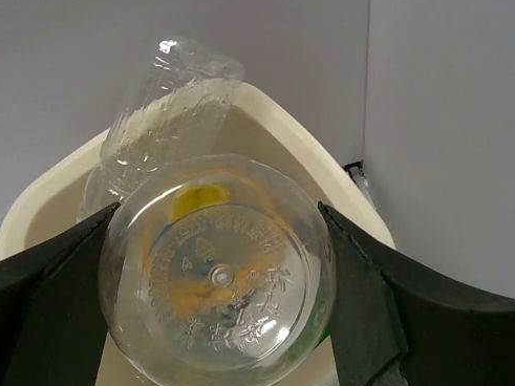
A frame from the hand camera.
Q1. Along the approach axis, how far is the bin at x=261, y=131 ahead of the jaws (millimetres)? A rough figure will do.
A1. 103mm

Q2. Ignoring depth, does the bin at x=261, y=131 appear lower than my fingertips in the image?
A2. no

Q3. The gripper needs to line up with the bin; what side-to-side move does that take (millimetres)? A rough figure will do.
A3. 20mm right

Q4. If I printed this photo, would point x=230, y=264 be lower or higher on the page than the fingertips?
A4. lower

